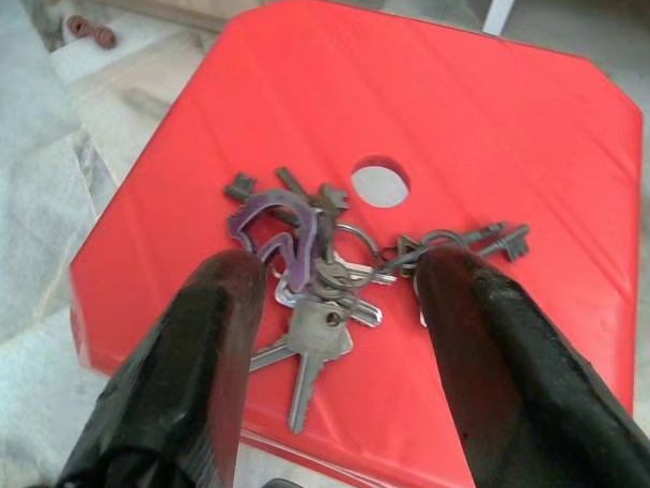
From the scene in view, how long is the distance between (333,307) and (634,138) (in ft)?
0.628

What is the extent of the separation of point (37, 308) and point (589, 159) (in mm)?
728

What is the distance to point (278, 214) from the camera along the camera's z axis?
214 mm

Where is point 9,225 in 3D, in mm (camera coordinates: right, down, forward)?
(-527, -31, 719)

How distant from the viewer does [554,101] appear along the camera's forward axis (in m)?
0.244

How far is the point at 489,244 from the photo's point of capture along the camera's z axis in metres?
0.208

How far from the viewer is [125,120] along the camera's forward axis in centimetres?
80.9

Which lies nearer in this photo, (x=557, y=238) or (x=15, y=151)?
(x=557, y=238)

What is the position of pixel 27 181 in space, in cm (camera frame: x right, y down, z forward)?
(-52.3, -11.0, 75.7)

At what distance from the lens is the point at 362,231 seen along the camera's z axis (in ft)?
0.692

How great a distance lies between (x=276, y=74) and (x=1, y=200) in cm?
71.7

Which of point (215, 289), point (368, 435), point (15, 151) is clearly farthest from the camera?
point (15, 151)

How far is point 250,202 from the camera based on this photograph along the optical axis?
209mm

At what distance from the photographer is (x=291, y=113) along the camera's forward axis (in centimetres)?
24.1

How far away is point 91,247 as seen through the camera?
0.217m

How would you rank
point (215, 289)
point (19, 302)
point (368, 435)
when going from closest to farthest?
1. point (215, 289)
2. point (368, 435)
3. point (19, 302)

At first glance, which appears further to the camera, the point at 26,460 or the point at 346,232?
the point at 26,460

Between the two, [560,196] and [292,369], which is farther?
[560,196]

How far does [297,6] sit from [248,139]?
0.111 metres

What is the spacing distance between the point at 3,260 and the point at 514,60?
2.540 ft

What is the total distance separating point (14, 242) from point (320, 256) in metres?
0.716

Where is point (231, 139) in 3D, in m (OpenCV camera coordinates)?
(-0.051, -0.057, 0.236)

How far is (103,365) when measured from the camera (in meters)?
0.191
